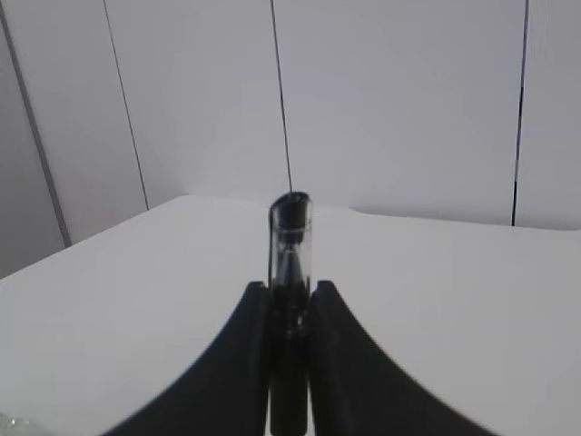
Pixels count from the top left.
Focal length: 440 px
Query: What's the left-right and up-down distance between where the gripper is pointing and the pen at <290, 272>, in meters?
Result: right 0.001 m; up 0.012 m
